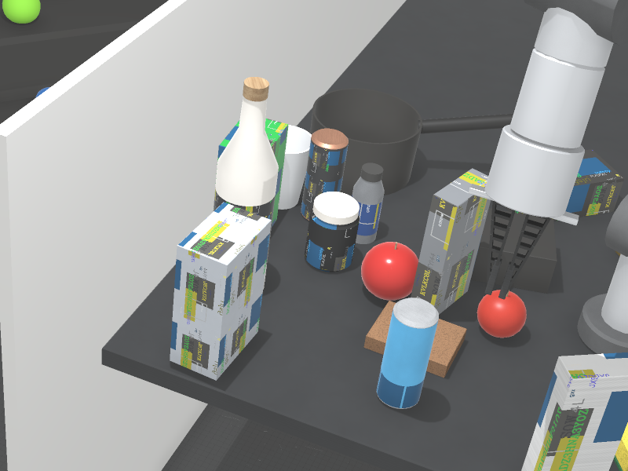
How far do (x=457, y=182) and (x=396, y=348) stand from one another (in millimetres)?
254

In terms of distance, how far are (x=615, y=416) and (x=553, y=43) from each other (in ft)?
1.420

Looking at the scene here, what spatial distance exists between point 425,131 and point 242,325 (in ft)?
1.725

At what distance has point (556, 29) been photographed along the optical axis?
0.995 metres

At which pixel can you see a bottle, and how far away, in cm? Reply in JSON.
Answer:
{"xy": [369, 202], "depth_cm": 157.6}

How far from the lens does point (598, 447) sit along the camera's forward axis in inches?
48.52

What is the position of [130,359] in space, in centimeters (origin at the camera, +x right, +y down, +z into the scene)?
(-22.1, 14.9, 136.7)

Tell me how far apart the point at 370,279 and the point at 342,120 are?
417 mm

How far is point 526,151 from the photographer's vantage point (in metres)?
1.023

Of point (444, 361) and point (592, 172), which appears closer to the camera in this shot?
point (444, 361)

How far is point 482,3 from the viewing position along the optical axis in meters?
2.385

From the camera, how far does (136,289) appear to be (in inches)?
68.86

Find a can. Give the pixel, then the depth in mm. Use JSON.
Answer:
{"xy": [324, 166], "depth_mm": 1585}

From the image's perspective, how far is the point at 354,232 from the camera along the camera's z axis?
1527 millimetres

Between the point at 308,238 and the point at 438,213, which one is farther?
the point at 308,238

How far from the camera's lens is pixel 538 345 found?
147.9 centimetres

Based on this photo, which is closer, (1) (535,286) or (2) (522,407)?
(2) (522,407)

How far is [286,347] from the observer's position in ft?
4.645

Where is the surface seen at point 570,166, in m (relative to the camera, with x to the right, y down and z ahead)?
(0.233, -0.063, 1.029)
